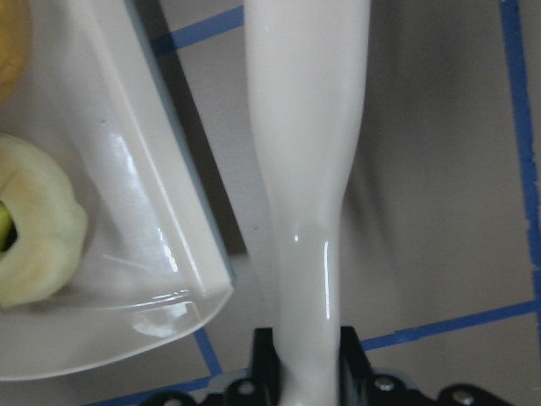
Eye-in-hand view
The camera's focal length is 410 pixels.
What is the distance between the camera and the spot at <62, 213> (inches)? 8.6 in
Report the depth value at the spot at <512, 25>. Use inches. 8.6 in
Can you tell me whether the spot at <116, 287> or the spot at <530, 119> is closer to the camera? The spot at <530, 119>
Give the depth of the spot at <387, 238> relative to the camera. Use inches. 10.4 in
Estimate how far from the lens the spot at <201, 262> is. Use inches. 10.5 in
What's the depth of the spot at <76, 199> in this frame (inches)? 10.4 in
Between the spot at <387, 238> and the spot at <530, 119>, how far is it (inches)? 4.3 in
